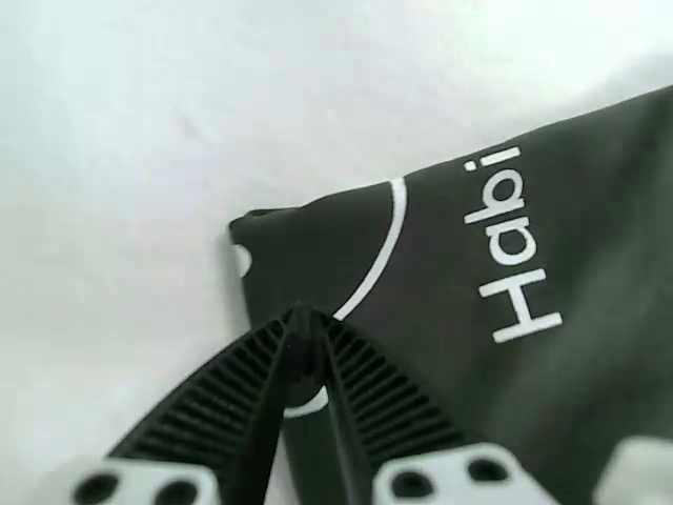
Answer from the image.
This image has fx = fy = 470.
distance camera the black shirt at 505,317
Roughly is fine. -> around 0.14m
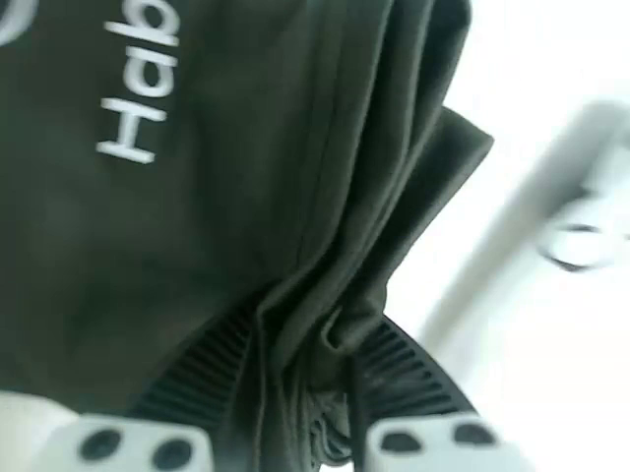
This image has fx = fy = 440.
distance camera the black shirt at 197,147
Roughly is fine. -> around 0.15m
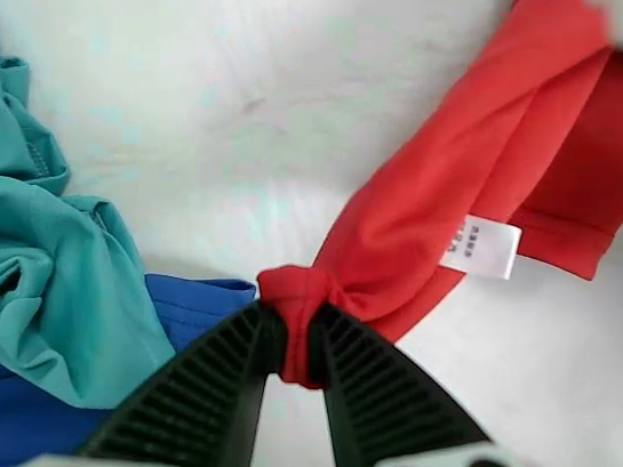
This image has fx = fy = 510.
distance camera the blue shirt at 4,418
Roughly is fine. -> around 0.23m
